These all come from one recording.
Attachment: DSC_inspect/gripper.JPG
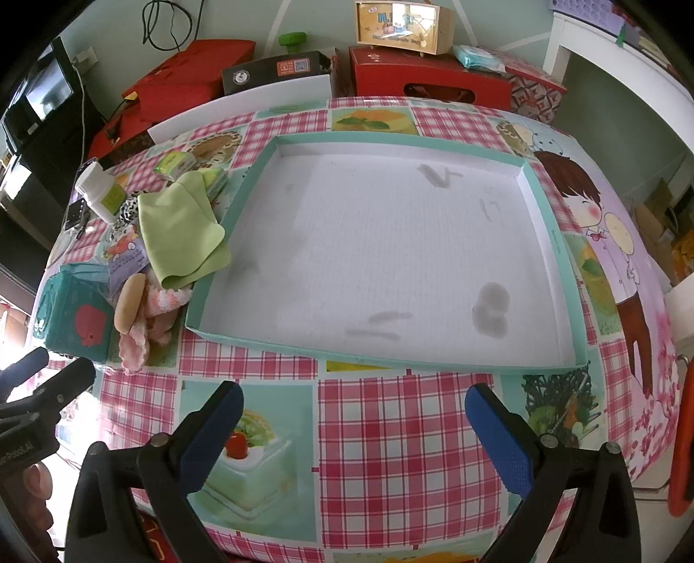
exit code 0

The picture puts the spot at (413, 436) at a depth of 153 millimeters.
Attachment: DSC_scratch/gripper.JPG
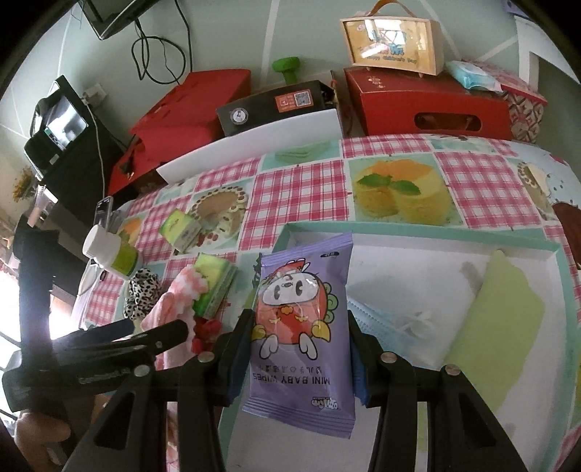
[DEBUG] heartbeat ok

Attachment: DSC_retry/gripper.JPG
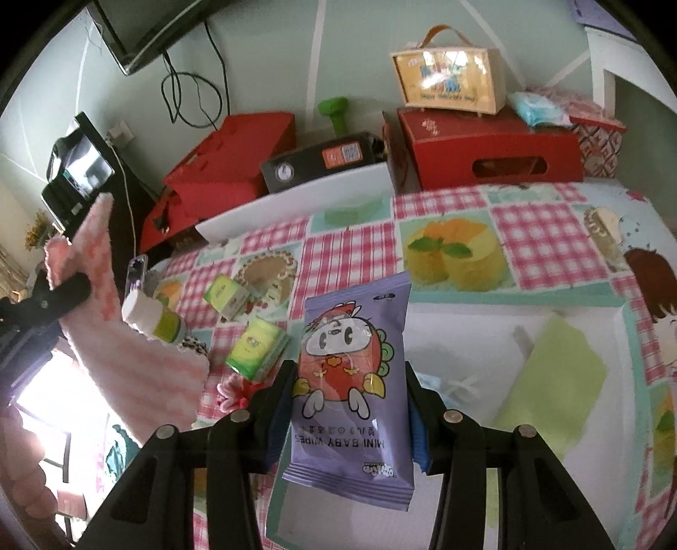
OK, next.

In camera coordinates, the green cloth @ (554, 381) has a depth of 148 millimeters.
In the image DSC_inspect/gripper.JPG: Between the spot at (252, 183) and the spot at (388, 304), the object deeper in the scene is the spot at (252, 183).
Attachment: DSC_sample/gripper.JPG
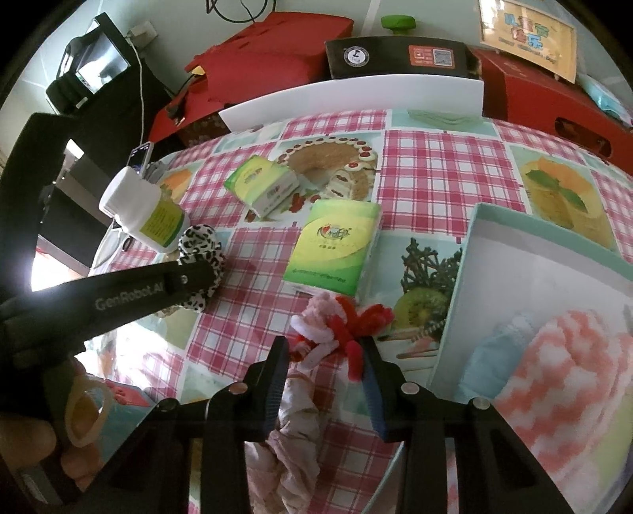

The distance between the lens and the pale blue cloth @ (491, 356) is 88 millimeters.
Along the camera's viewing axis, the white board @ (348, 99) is 256 millimeters out.
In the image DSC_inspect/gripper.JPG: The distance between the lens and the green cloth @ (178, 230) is 193 millimeters.
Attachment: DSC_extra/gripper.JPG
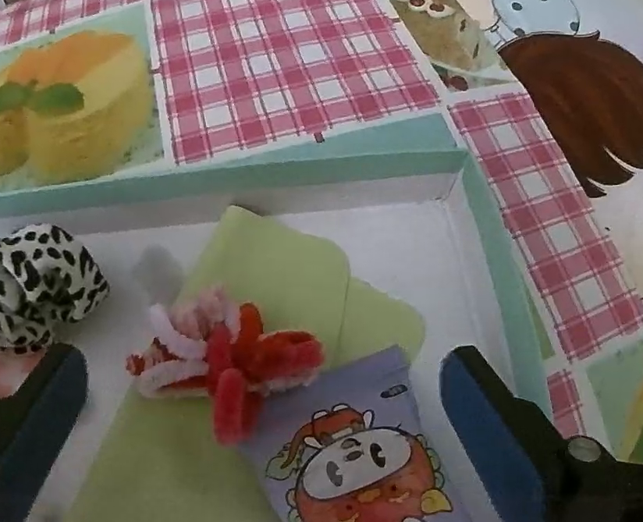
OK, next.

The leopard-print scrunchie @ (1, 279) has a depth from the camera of 114 millimeters.
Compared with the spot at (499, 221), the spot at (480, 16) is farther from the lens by 80 millimeters.
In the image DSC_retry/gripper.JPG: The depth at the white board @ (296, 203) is 406 millimeters.
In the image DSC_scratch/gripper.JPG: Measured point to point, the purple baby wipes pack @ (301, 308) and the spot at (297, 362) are 25 millimeters apart.
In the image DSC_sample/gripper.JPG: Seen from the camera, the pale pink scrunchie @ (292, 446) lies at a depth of 94 millimeters.
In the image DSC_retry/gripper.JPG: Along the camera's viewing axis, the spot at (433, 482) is 147 millimeters out.
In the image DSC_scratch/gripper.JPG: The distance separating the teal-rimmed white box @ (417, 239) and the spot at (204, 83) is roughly 575 millimeters.
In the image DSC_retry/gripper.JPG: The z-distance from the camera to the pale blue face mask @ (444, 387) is 186 millimeters.
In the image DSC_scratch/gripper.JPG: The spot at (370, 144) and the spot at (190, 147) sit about 334 millimeters from each other.
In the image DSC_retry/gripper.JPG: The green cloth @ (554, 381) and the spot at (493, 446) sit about 148 millimeters from each other.
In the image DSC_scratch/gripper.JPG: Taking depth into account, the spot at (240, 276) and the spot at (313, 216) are 98 millimeters apart.
